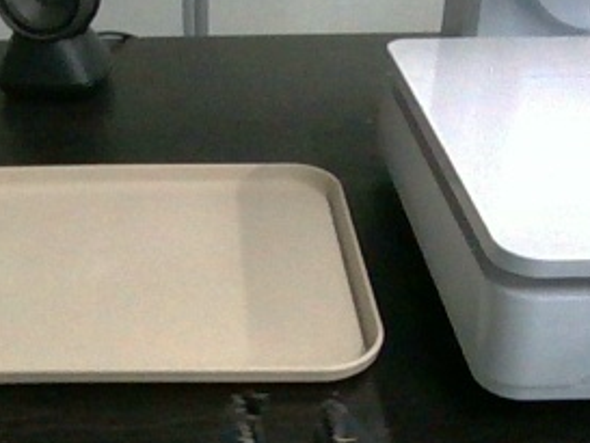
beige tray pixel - 89,271
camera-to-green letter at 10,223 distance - can't see any green letter
